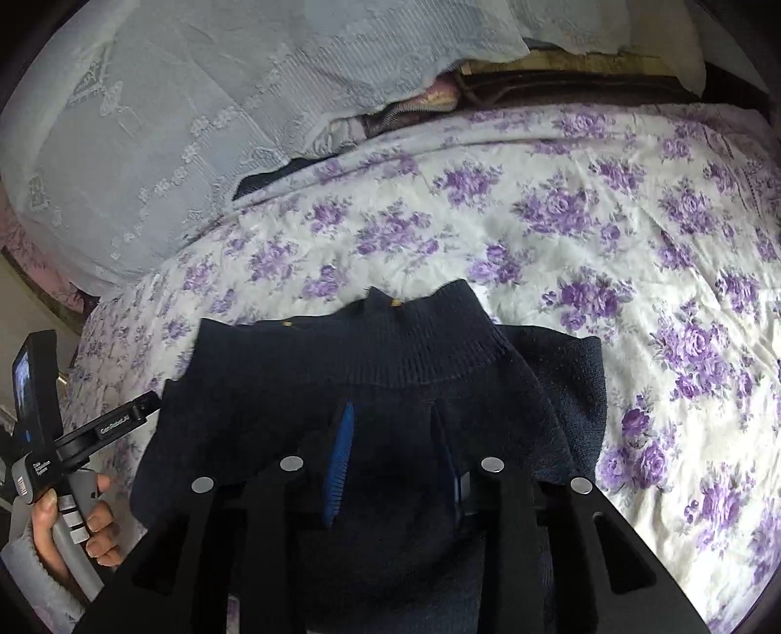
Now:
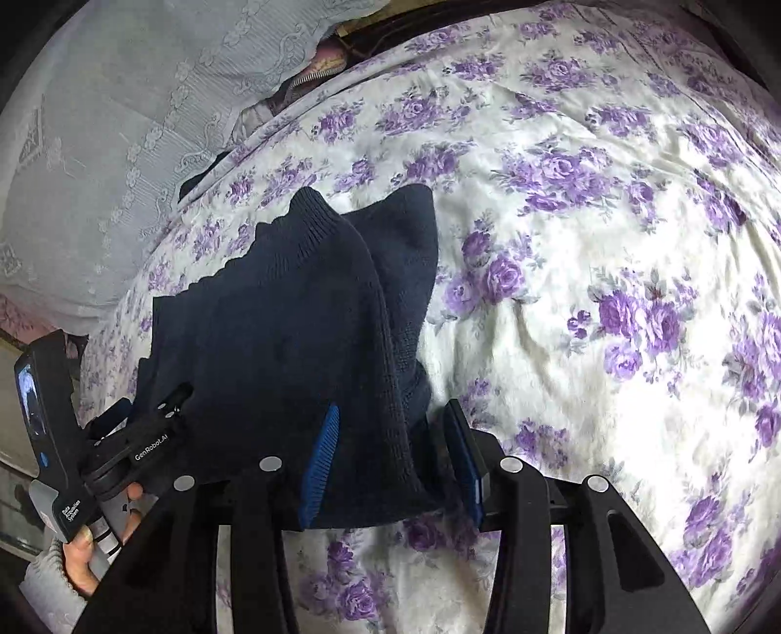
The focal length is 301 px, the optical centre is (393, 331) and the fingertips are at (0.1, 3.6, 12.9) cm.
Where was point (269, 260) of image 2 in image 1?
[400, 357]
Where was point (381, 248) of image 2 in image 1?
[560, 408]
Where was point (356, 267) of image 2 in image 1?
[539, 425]
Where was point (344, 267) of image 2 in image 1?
[523, 417]
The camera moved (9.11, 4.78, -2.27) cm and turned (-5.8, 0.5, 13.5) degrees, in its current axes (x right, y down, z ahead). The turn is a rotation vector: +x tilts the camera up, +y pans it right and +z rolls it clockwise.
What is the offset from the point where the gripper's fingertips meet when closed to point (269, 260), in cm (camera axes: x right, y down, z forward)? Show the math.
In image 1: (400, 357)
Lens distortion: small
Without the rotation = (400, 357) rotated by (5.8, -0.5, -13.5) degrees = (400, 325)
Parallax in x = 400 - 269 = 131 px
Pixels from centre = 400 - 393 = 7 px
Depth = (focal length · move right - pixels from centre · move ahead) / parallax = (301 · 9.11 - 7 · (-2.27)) / 131 = (2742.11 - (-15.89)) / 131 = 2758 / 131 = 21.1 cm
Right of the camera ≈ -9.4 cm
Down from the camera ≈ -5.4 cm
Offset = (right, down, depth) - fingertips = (-9.4, -5.4, 21.1) - (0.1, 3.6, 12.9) = (-9.5, -9.0, 8.2) cm
Between the fingers? no
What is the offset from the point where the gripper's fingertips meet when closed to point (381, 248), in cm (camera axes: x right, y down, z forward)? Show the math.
In image 1: (560, 408)
Lens distortion: too large to triangulate
Depth ≈ 15.0 cm
Right of the camera = (x - centre x) · depth / focal length = (381 - 393) · 15.0 / 301 = -0.6 cm
Down from the camera = (y - centre y) · depth / focal length = (248 - 331) · 15.0 / 301 = -4.1 cm
Offset = (right, down, depth) - fingertips = (-0.6, -4.1, 15.0) - (0.1, 3.6, 12.9) = (-0.7, -7.7, 2.1) cm
Between the fingers? no
